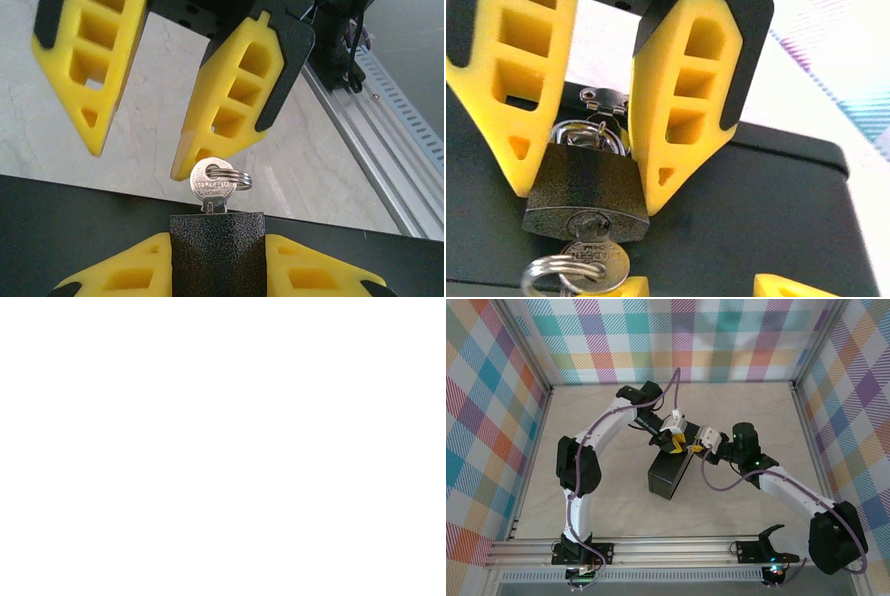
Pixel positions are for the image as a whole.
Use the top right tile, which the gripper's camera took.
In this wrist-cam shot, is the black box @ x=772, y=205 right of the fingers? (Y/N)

Y

